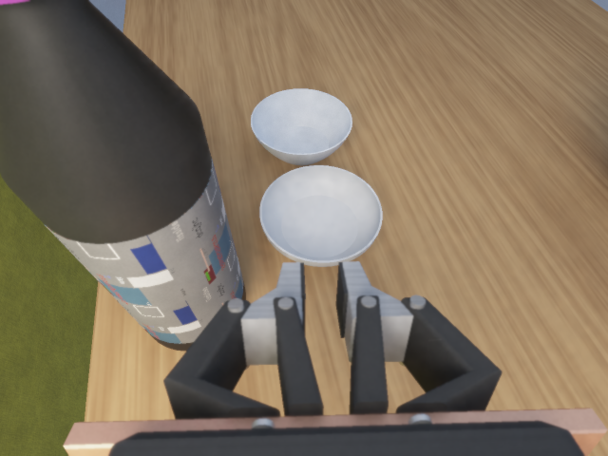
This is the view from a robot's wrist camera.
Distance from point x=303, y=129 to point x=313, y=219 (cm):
11
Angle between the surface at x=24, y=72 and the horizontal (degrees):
62
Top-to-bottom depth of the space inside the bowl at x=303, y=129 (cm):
3
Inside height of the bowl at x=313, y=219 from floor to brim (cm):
2
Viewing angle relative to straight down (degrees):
35
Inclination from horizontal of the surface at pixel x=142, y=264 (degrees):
90
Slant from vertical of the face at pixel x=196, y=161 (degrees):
0
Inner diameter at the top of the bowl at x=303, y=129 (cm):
8
